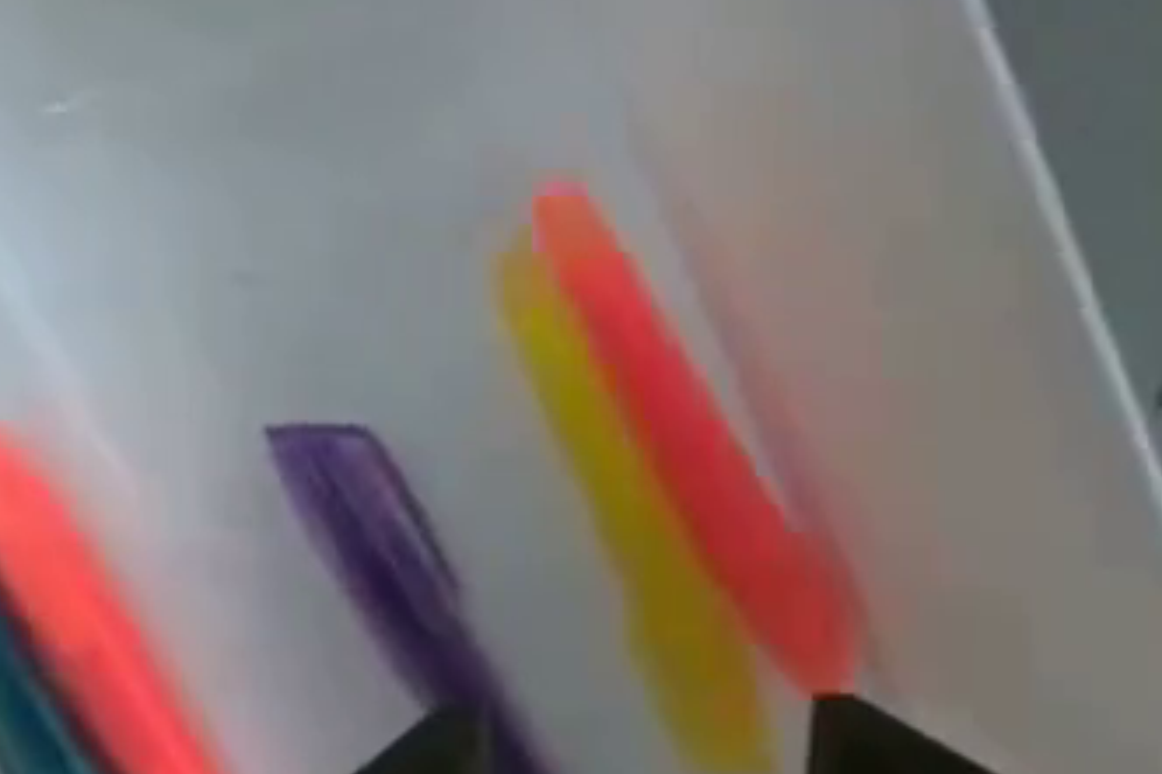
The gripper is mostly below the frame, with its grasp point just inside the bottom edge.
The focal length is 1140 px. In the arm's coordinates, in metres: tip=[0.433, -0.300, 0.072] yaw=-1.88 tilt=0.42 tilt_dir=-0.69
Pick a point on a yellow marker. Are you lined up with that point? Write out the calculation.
Yellow marker: at (691, 649)
Going straight down, the gripper lands at: (547, 681)
Error right in the picture ≈ 0.023 m
Error up in the picture ≈ 0.005 m
Picture right, in the arm's axes = (cos(yaw), sin(yaw)) = (cos(-1.88), sin(-1.88)) = (-0.304, -0.953)
Picture up, in the arm's axes = (-sin(yaw), cos(yaw)) = (0.953, -0.304)
Move = error right * picture right + error up * picture up = 0.023 * (-0.304, -0.953) + 0.005 * (0.953, -0.304) = (-0.002, -0.023) m
New position = tip + move = (0.433, -0.300) + (-0.002, -0.023) = (0.431, -0.323) m
Length of the move = sqrt((-0.002)^2 + (-0.023)^2) = 0.023 m
Lined up (within 0.02 m)? 0.023 >= 0.02, so no
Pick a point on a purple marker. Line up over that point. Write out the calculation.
Purple marker: at (358, 506)
Going straight down, the gripper lands at: (547, 681)
Error right in the picture ≈ -0.028 m
Error up in the picture ≈ 0.027 m
Picture right, in the arm's axes = (cos(yaw), sin(yaw)) = (cos(-1.88), sin(-1.88)) = (-0.304, -0.953)
Picture up, in the arm's axes = (-sin(yaw), cos(yaw)) = (0.953, -0.304)
Move = error right * picture right + error up * picture up = -0.028 * (-0.304, -0.953) + 0.027 * (0.953, -0.304) = (0.034, 0.018) m
New position = tip + move = (0.433, -0.300) + (0.034, 0.018) = (0.467, -0.282) m
Length of the move = sqrt(0.034^2 + 0.018^2) = 0.038 m
Lined up before the move (within 0.02 m)? 0.038 >= 0.02, so no
